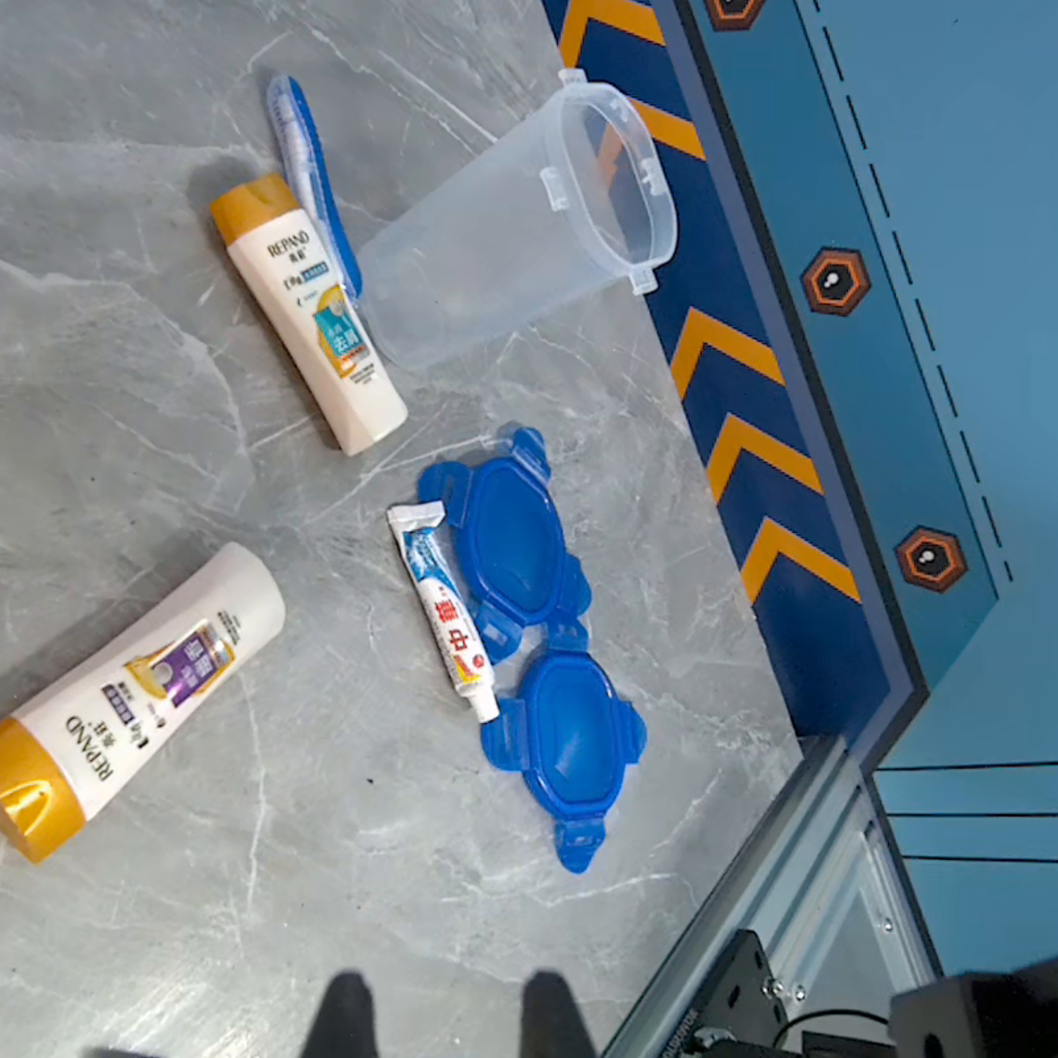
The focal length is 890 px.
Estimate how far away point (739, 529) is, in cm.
72.1
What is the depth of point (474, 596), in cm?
45.0
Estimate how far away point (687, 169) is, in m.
0.663
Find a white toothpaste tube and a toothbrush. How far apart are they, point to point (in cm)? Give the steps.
White toothpaste tube: pixel (413, 519), depth ≈ 43.0 cm
Toothbrush: pixel (298, 140), depth ≈ 42.1 cm
Gap across the image ≈ 17.7 cm
Depth gap = 43.0 - 42.1 = 0.9 cm
Distance = √(gap across the image² + depth gap²) = √(17.7² + 0.9²) = 17.7 cm
